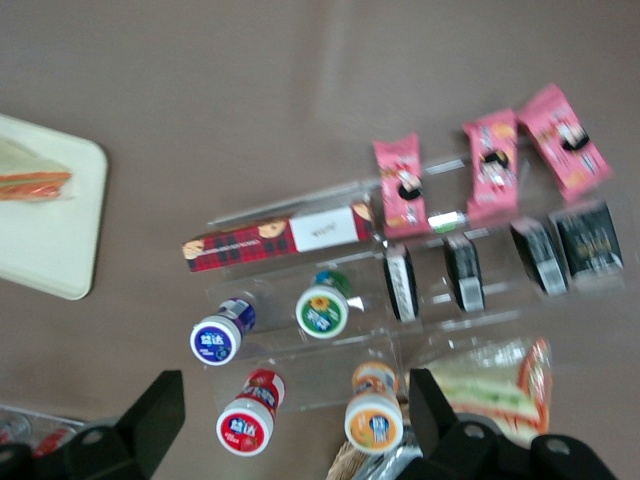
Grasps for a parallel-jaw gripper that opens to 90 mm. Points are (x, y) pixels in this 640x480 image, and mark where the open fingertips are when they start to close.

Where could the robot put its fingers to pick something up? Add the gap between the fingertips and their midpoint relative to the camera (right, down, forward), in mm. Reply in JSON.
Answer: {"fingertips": [[439, 276], [485, 267]], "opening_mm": 51, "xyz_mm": [157, 36, 436]}

